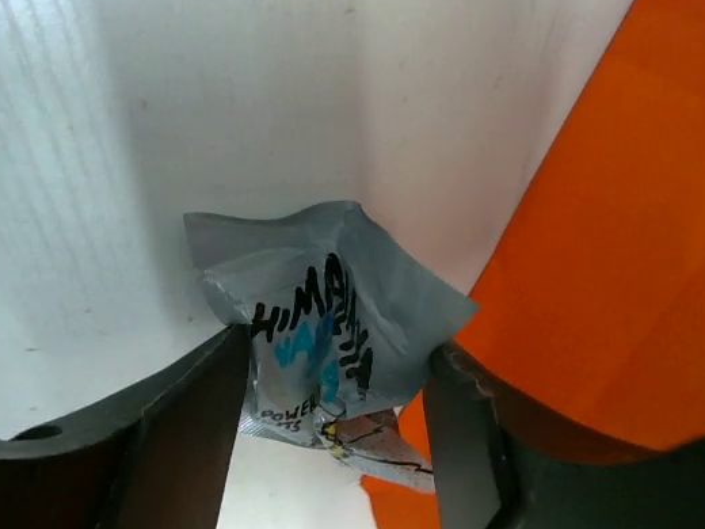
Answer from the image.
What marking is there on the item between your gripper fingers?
Black and blue lettering
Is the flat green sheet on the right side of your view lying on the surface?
The flat sheet on the right is orange, not green.
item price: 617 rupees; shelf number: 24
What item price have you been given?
The item price I was given is 617 rupees.
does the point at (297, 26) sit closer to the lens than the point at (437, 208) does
yes
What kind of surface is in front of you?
A white, wood-grained surface
